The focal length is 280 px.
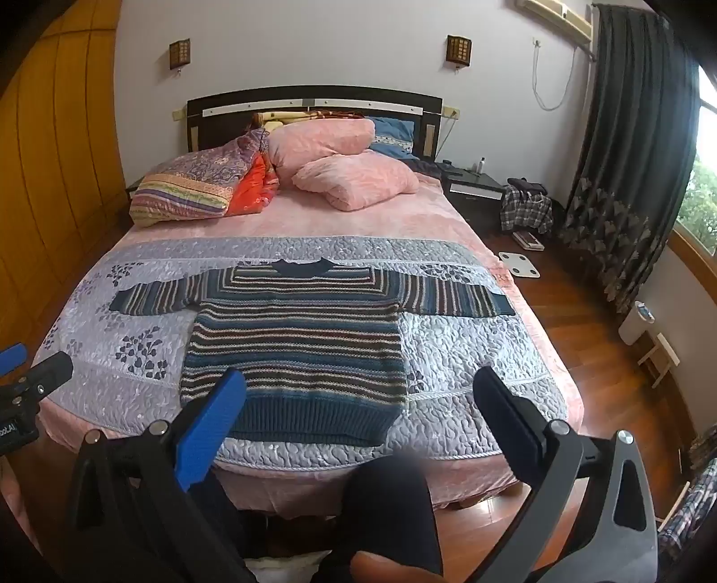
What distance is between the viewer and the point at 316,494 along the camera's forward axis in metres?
0.45

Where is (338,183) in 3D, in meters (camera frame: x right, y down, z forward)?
(-0.085, -0.466, 1.103)

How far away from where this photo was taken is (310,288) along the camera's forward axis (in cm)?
74.7

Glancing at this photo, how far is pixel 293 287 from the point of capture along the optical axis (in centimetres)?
74.6

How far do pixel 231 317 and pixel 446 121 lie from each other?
6.860ft

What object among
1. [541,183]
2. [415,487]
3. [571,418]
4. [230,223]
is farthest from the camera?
[541,183]

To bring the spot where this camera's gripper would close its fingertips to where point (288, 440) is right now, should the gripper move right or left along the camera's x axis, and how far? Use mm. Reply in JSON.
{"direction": "left", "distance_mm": 126}

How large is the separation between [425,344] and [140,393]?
2.221 feet

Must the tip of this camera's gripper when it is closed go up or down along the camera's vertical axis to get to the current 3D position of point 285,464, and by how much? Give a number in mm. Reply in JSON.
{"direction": "down", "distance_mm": 260}

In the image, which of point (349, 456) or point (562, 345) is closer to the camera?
point (349, 456)

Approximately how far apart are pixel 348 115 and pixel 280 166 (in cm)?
52.1

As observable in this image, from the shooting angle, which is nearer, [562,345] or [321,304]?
[321,304]

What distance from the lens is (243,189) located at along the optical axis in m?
1.08

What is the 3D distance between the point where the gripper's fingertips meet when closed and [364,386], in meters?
0.43

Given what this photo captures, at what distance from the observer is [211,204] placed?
945 millimetres

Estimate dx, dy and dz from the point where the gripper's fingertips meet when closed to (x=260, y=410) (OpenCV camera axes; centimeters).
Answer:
(-18.8, 18.5, 34.2)

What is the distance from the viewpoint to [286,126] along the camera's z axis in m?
1.18

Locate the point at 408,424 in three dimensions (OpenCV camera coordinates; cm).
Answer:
(9.3, 24.4, 47.1)

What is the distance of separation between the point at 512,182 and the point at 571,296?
1.11m

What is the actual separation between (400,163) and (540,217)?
1.68 m

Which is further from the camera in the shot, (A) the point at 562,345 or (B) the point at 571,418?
(A) the point at 562,345

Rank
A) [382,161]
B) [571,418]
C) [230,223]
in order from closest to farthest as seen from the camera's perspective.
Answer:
1. [571,418]
2. [230,223]
3. [382,161]

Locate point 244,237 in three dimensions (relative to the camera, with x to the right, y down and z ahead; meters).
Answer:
(-0.424, -0.211, 0.958)

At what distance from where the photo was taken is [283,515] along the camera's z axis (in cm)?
49.5

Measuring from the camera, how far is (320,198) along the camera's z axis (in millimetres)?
1271

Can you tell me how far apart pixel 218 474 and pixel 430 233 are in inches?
42.06

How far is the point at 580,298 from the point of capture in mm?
1647
